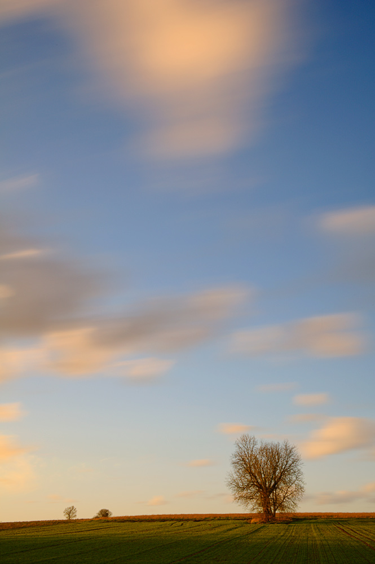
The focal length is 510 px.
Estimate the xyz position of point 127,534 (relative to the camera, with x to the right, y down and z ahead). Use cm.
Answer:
(-688, 2885, 5794)

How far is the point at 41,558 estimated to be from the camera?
3550cm

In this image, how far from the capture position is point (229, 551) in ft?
131

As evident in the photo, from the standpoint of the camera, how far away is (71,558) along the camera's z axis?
3628cm

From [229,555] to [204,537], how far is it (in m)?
17.3

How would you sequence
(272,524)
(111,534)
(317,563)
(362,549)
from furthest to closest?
(272,524), (111,534), (362,549), (317,563)

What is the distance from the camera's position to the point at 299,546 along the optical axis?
140 feet

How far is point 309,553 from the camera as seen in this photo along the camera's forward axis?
37.9m

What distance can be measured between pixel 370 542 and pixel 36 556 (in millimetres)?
27929

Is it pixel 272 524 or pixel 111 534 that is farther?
pixel 272 524

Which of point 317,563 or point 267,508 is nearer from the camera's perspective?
point 317,563

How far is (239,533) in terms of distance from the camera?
57281 millimetres

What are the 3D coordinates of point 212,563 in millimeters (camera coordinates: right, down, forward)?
(1619, 17969, 32406)

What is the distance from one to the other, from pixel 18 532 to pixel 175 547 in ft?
98.7

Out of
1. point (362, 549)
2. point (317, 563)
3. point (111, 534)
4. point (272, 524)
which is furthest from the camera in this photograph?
point (272, 524)

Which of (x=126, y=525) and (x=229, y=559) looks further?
(x=126, y=525)

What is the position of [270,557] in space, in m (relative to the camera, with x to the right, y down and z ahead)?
(5.83, 19.23, 35.47)

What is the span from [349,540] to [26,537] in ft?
110

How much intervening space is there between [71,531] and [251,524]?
26.3 meters

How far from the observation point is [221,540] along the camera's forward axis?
49.5 meters

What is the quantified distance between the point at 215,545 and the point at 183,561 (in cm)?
1184

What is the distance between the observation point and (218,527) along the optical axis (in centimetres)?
6819

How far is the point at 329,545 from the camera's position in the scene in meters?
43.4
